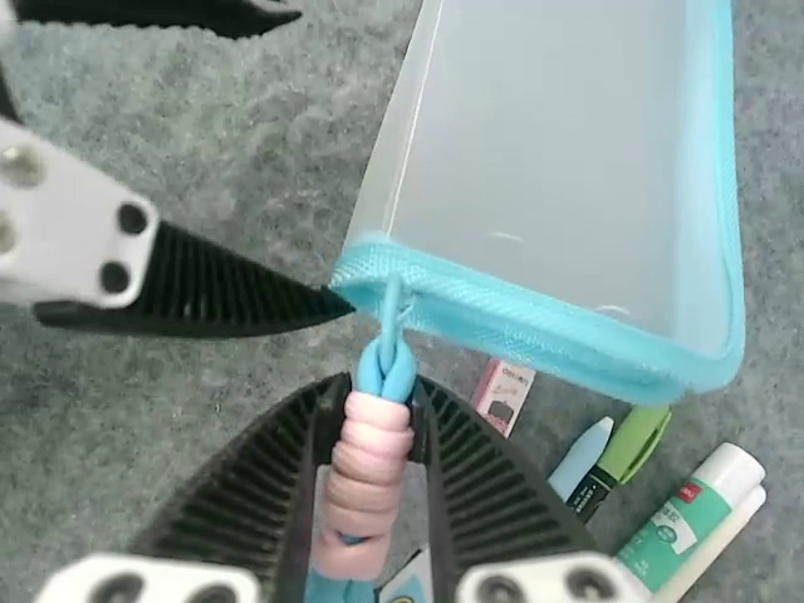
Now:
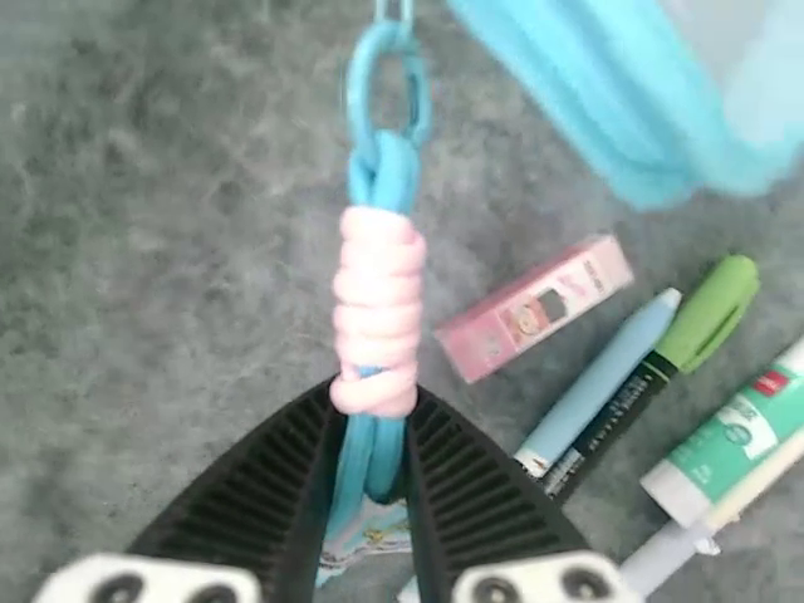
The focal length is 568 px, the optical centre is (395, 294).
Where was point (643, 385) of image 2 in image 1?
[590, 493]
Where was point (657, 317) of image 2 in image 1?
[597, 438]
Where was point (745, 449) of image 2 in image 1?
[673, 546]
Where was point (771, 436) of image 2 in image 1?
[692, 535]
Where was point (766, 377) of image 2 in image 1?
[686, 488]
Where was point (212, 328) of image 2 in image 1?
hidden
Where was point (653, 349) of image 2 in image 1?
[595, 464]
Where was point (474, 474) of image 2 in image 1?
on the gripper
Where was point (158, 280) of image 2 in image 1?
[221, 407]
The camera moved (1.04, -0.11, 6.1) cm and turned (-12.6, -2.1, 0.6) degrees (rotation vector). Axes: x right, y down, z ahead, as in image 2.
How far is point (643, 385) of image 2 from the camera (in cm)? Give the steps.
Match in image 1: (590, 493)
Lens distortion: small
Corrected for the turn = (590, 493) rotated by (12.6, 2.1, -0.6) degrees = (605, 360)
Disparity in x = 605 - 643 = -38 px
Pixels from centre = 605 - 395 = 210 px
Depth = (focal length * move right - pixels from centre * move ahead) / disparity = (568 * 1.04 - 210 * 6.1) / (-38) = (590.72 - 1281) / (-38) = -690.28 / (-38) = 18.2 cm
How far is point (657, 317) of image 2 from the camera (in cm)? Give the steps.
Match in image 1: (597, 438)
Lens distortion: small
Corrected for the turn = (597, 438) rotated by (12.6, 2.1, -0.6) degrees = (615, 309)
Disparity in x = 615 - 657 = -42 px
Pixels from centre = 615 - 395 = 220 px
Depth = (focal length * move right - pixels from centre * move ahead) / disparity = (568 * 1.04 - 220 * 6.1) / (-42) = (590.72 - 1342) / (-42) = -751.28 / (-42) = 17.9 cm
